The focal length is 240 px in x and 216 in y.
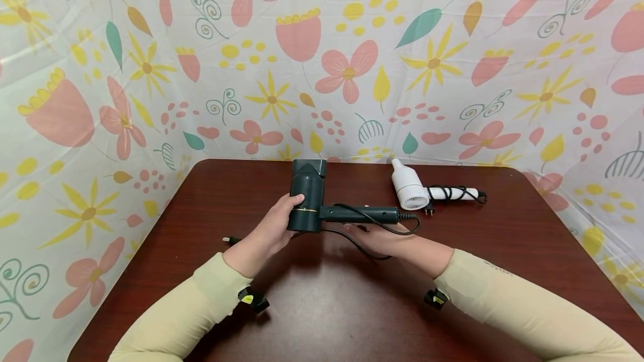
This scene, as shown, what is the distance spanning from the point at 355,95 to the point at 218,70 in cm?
32.6

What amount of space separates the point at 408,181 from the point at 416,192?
0.176 feet

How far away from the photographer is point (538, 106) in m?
0.566

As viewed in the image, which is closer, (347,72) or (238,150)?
(347,72)

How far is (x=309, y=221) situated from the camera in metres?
0.430

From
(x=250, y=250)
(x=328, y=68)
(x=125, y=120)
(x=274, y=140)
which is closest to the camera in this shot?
(x=250, y=250)

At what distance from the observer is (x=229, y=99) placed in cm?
60.2

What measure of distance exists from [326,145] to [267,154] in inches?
7.59

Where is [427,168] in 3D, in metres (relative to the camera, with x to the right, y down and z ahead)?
(0.356, -0.045, 0.746)

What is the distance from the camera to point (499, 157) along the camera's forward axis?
703 millimetres

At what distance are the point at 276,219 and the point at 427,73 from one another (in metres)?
0.462

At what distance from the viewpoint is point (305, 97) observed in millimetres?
579

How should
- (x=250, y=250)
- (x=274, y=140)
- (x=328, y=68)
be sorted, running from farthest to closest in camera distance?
1. (x=274, y=140)
2. (x=328, y=68)
3. (x=250, y=250)

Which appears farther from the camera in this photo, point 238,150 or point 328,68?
point 238,150

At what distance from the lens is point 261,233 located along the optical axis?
397 millimetres

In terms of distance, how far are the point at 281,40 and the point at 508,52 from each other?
1.423 feet

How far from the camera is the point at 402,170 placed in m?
0.650

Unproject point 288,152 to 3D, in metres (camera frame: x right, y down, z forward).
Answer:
(-0.078, -0.100, 0.745)

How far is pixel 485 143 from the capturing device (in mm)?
655

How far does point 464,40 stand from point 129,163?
679 mm

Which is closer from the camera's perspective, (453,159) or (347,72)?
(347,72)

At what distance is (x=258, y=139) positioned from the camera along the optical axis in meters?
0.708

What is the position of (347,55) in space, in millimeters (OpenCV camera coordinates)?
(71, -290, 495)
